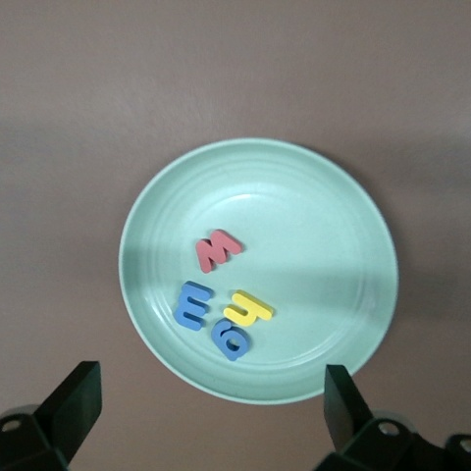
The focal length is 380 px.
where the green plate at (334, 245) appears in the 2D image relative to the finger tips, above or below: above
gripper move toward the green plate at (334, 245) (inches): right: 3.1, up: 1.9, forward: 4.6
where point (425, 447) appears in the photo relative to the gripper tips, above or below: below
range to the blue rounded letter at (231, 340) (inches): 12.2
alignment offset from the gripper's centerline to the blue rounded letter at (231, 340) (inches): right: 0.2, down: 1.3
